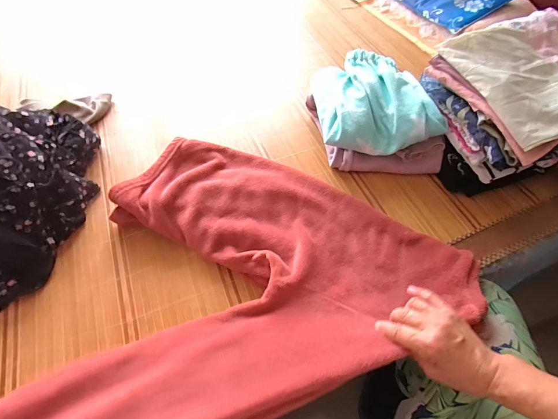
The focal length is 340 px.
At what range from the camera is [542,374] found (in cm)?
34.6

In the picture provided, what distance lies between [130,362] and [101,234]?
0.281 metres

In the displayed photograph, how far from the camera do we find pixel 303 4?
1.162 meters

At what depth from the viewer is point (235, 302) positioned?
54.6cm

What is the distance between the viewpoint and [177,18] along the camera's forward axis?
1157mm

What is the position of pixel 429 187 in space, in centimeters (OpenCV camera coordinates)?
(30.9, -4.5, 66.4)

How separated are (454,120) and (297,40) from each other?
60.1cm

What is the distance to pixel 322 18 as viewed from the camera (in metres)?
1.079

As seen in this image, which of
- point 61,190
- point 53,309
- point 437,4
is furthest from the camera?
point 437,4

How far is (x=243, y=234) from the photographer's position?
1.858 feet

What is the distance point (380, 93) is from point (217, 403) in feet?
1.919

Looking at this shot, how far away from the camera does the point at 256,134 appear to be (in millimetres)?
768

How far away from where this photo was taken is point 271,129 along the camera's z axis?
30.63 inches

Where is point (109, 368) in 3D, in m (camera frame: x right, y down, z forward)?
(-0.189, 0.179, 0.403)

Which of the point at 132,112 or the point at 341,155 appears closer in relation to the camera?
the point at 341,155

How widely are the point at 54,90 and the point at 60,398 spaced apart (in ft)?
2.440

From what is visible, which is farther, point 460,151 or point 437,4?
point 437,4

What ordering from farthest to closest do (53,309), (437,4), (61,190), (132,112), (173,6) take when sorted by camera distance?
(173,6)
(437,4)
(132,112)
(61,190)
(53,309)

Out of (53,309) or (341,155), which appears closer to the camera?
(53,309)

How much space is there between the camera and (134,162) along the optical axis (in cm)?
71.4

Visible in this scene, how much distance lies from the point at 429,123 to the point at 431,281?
28.6 centimetres

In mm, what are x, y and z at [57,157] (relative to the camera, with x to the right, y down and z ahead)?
(-371, -88, 595)

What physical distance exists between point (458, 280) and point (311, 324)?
0.249m
